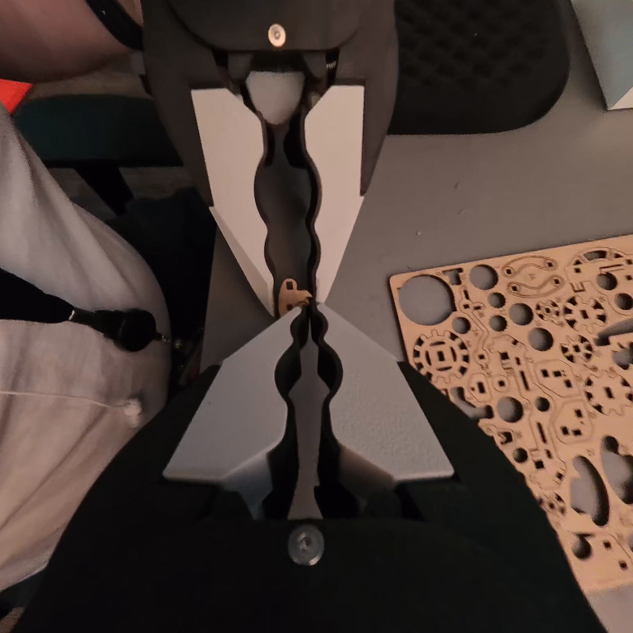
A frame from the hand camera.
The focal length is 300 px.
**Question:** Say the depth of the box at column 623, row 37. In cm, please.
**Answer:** 19.7 centimetres from the camera.

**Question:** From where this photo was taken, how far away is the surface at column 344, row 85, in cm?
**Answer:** Roughly 12.6 centimetres.

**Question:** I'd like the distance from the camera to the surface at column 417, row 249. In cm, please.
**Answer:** Roughly 18.7 centimetres.

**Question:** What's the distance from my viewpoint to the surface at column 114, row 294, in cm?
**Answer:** Maybe 21.6 centimetres.

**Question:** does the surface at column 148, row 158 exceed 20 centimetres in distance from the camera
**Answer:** Yep.

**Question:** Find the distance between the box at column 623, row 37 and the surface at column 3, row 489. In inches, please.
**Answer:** I get 17.1 inches.

